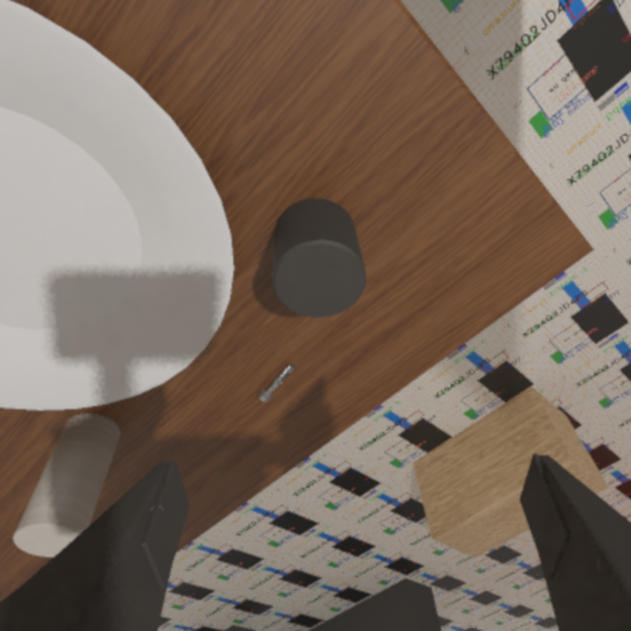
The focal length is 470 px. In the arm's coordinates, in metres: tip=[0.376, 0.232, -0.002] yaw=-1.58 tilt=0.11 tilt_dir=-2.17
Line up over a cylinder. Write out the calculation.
Cylinder: at (317, 259)
Going straight down, the gripper lands at: (327, 261)
Offset right in the picture ≈ -0.004 m
Offset up in the picture ≈ 0.001 m
Picture right, in the arm's axes = (cos(yaw), sin(yaw)) = (cos(-1.58), sin(-1.58)) = (-0.009, -1.000)
Picture up, in the arm's axes = (-sin(yaw), cos(yaw)) = (1.000, -0.009)
Move = offset right × picture right + offset up × picture up = -0.004 × (-0.009, -1.000) + 0.001 × (1.000, -0.009) = (0.001, 0.004) m
Goal = tip + move = (0.376, 0.232) + (0.001, 0.004) = (0.377, 0.236) m
Distance to move = √(0.001² + 0.004²) = 0.004 m
Lined up before the move (within 0.02 m)? 0.004 < 0.02, so yes
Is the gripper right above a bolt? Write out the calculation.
Bolt: at (267, 392)
Going straight down, the gripper lands at: (327, 261)
Offset right in the picture ≈ -0.036 m
Offset up in the picture ≈ -0.110 m
Picture right, in the arm's axes = (cos(yaw), sin(yaw)) = (cos(-1.58), sin(-1.58)) = (-0.009, -1.000)
Picture up, in the arm's axes = (-sin(yaw), cos(yaw)) = (1.000, -0.009)
Move = offset right × picture right + offset up × picture up = -0.036 × (-0.009, -1.000) + (-0.110) × (1.000, -0.009) = (-0.110, 0.037) m
Goal = tip + move = (0.376, 0.232) + (-0.110, 0.037) = (0.266, 0.269) m
Distance to move = √((-0.110)² + 0.037²) = 0.116 m
Lined up (within 0.02 m)? 0.116 ≥ 0.02, so no
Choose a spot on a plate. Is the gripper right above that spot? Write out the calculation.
Plate: at (22, 207)
Going straight down, the gripper lands at: (327, 261)
Offset right in the picture ≈ -0.124 m
Offset up in the picture ≈ 0.012 m
Picture right, in the arm's axes = (cos(yaw), sin(yaw)) = (cos(-1.58), sin(-1.58)) = (-0.009, -1.000)
Picture up, in the arm's axes = (-sin(yaw), cos(yaw)) = (1.000, -0.009)
Move = offset right × picture right + offset up × picture up = -0.124 × (-0.009, -1.000) + 0.012 × (1.000, -0.009) = (0.013, 0.124) m
Goal = tip + move = (0.376, 0.232) + (0.013, 0.124) = (0.389, 0.356) m
Distance to move = √(0.013² + 0.124²) = 0.125 m
Lined up (within 0.02 m)? 0.125 ≥ 0.02, so no
